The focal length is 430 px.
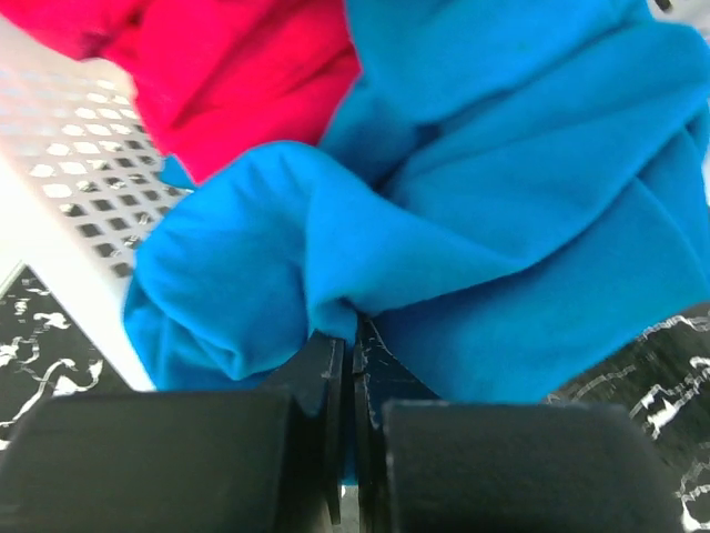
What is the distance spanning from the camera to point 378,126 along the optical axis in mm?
153

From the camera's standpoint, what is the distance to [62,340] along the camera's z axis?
28.2cm

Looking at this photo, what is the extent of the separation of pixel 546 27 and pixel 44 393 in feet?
1.15

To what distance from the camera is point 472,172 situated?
140 millimetres

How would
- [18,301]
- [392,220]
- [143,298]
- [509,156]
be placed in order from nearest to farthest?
[392,220] → [509,156] → [143,298] → [18,301]

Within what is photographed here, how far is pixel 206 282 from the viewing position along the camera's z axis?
0.14 meters

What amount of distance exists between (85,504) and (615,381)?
0.27m

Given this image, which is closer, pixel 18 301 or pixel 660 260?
pixel 660 260

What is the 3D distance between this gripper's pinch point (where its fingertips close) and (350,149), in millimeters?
64

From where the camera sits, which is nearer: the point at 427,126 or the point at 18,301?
the point at 427,126

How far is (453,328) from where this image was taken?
0.13 metres

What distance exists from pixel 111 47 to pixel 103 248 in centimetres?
7.7

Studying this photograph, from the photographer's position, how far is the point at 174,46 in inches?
5.92

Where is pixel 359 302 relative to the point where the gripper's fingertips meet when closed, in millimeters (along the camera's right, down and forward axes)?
(3, -10, -28)

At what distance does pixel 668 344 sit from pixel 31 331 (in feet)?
1.28

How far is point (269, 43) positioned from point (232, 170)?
52 mm

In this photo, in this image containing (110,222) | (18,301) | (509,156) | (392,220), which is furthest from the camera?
(18,301)

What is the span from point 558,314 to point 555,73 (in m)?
0.08

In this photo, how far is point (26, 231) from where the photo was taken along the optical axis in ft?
0.53

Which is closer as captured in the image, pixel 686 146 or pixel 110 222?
pixel 686 146

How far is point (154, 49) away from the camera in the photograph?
0.502ft

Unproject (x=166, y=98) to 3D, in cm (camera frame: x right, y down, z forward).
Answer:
(-7.1, -6.4, 16.0)

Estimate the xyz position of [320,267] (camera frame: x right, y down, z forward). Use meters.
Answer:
(-0.010, -0.001, 0.124)

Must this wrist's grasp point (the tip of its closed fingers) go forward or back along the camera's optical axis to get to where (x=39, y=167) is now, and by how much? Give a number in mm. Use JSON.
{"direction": "forward", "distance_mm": 23}

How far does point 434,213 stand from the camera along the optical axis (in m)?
0.14

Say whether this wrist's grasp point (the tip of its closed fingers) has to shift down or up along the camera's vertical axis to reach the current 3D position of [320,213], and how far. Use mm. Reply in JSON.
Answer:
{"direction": "up", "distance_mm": 36}

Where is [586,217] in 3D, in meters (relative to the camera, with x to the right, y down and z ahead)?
(0.065, -0.015, 0.122)
